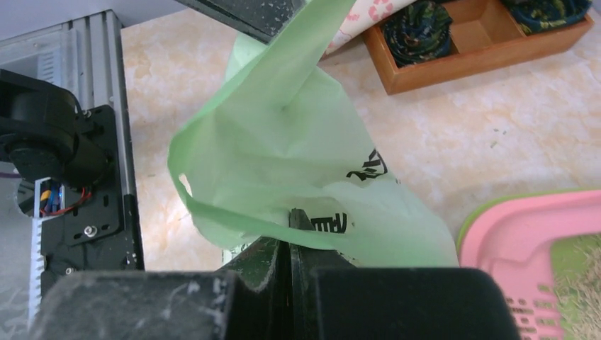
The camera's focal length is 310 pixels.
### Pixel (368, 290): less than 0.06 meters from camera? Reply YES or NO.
YES.

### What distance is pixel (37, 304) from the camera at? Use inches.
Roughly 13.8 inches.

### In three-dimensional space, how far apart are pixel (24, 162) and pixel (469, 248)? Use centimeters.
Roughly 42.8 centimeters.

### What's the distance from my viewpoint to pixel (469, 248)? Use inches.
Roughly 10.0 inches.

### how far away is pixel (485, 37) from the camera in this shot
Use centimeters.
I'd say 44.0 centimeters.

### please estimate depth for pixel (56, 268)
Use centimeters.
It's about 36.4 centimeters away.

